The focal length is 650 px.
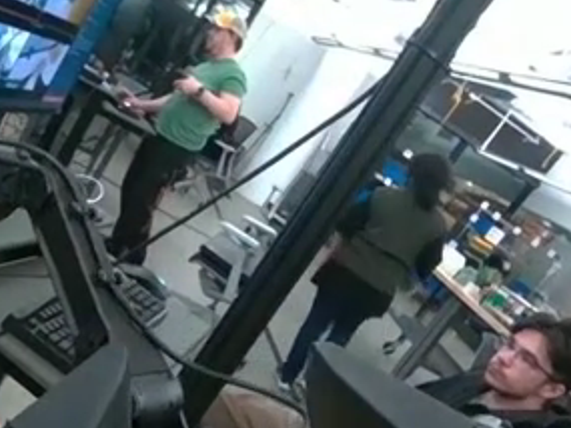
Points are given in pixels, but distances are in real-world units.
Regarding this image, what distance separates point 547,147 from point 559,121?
0.664ft

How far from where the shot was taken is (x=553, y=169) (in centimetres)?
538.4

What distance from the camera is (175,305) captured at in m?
1.419

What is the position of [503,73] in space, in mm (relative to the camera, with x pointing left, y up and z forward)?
(-1379, 905, 4613)

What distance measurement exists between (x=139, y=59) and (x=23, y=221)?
391.5 cm

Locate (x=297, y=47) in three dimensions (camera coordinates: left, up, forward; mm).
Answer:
(-66, 1311, 5322)

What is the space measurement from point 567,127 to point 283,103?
211.4cm

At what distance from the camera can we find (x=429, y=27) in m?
0.627

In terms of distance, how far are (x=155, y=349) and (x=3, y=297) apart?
2.010 ft

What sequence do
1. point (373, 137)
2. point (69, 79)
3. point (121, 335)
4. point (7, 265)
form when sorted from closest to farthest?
point (121, 335)
point (373, 137)
point (7, 265)
point (69, 79)

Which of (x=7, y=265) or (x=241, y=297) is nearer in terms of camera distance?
(x=241, y=297)

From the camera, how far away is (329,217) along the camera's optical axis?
65.1cm

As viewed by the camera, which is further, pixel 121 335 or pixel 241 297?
pixel 241 297

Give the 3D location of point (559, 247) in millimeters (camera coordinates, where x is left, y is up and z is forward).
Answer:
(-2030, -266, 5341)

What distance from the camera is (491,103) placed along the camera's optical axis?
539.7cm

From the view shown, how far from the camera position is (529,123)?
538.6 cm

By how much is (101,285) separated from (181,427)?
0.417 feet

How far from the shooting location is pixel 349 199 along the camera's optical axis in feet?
2.145

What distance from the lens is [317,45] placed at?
5.340m

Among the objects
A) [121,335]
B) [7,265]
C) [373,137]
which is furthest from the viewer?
[7,265]

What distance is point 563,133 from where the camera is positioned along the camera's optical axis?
5.350 m

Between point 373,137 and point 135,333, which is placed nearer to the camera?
point 135,333

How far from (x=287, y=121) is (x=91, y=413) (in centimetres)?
539.7
